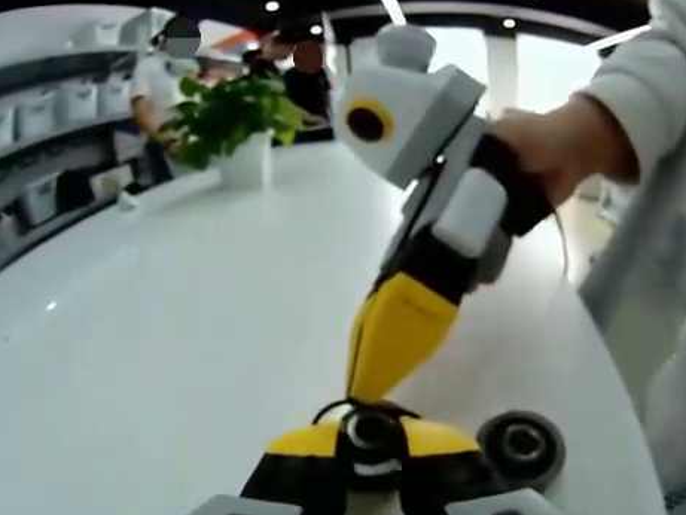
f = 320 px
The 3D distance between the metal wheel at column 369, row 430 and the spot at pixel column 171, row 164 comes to 148 cm.
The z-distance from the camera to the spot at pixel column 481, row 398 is 14 cm.
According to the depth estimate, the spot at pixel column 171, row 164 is 126 cm from the camera.
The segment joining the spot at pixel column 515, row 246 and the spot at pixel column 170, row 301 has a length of 36 cm.
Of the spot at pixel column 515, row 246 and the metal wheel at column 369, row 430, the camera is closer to the metal wheel at column 369, row 430.
